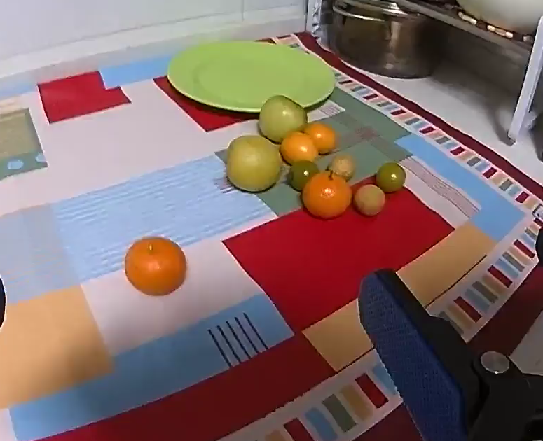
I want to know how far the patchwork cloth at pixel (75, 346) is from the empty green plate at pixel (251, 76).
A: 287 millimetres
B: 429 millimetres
B
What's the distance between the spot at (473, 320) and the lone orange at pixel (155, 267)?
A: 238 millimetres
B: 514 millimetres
A
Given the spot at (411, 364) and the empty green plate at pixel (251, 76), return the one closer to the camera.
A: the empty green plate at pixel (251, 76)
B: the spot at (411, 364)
B
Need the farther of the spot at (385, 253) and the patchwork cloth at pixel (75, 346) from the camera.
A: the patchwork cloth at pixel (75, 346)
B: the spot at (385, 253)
B
